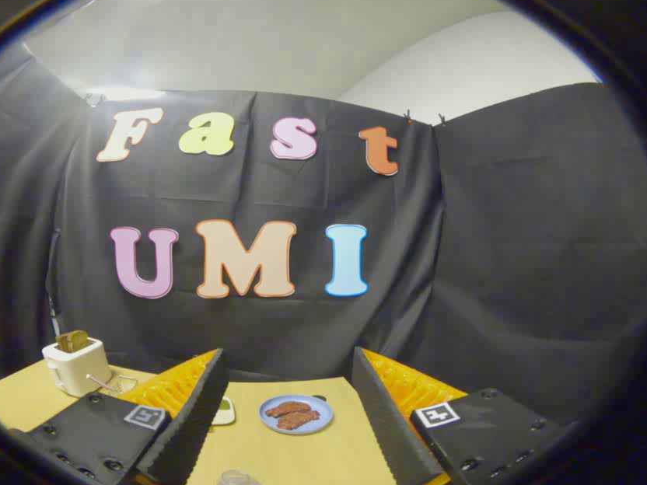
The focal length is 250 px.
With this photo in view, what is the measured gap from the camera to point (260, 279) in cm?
83.1

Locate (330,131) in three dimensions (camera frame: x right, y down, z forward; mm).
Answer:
(36, -516, 949)

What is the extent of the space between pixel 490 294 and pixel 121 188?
141.7 centimetres

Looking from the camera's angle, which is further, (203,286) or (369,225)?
(369,225)

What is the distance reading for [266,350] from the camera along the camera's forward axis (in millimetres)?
802

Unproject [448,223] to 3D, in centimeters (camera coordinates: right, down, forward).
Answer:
(48.3, -8.8, 90.3)

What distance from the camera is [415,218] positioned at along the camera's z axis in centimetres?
91.5

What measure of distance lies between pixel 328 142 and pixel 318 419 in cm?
105.5

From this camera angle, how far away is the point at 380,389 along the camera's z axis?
9.3cm

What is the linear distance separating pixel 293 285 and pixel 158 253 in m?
0.504

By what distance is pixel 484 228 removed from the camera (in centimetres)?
76.0

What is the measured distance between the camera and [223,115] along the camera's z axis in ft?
2.859

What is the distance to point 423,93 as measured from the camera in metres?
1.080

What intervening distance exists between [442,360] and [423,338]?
13.8cm

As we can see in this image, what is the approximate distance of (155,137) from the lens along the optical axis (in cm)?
80.2

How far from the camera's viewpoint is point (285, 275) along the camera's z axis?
847mm

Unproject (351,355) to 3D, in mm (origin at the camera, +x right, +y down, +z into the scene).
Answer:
(109, 466, 838)

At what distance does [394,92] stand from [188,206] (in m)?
1.402

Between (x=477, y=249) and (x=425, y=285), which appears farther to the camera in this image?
(x=425, y=285)

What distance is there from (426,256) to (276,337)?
0.646 metres
